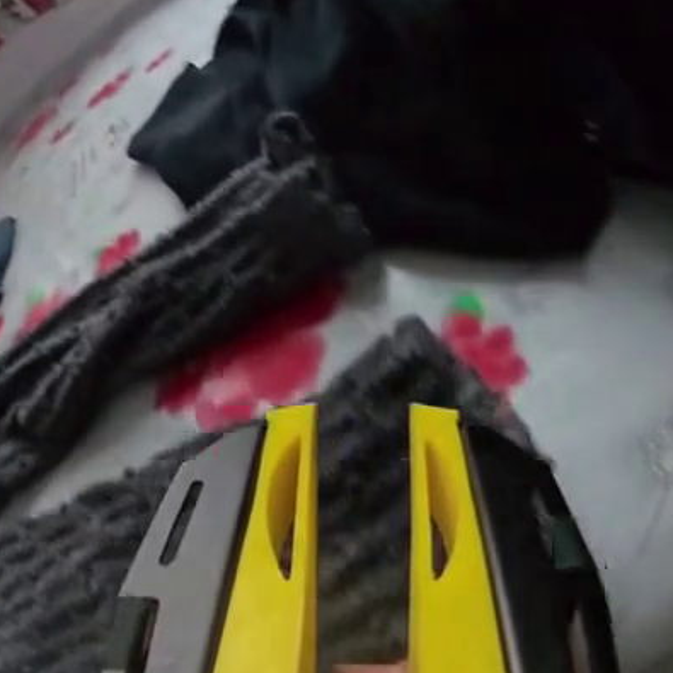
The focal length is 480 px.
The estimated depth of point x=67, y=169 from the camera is 1.050 m.
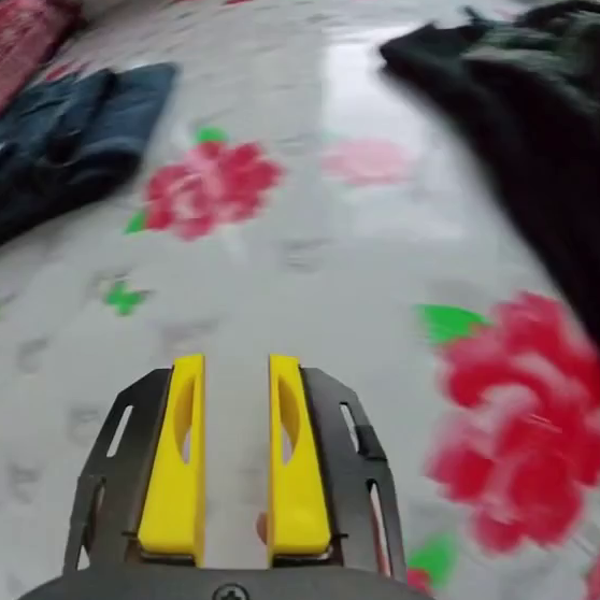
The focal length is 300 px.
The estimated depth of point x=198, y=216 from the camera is 0.327 m.
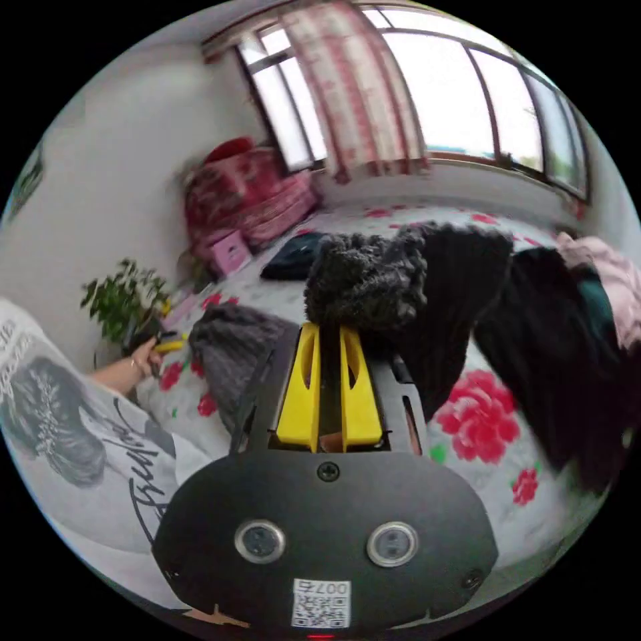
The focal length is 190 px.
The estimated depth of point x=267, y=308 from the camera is 0.800 m.
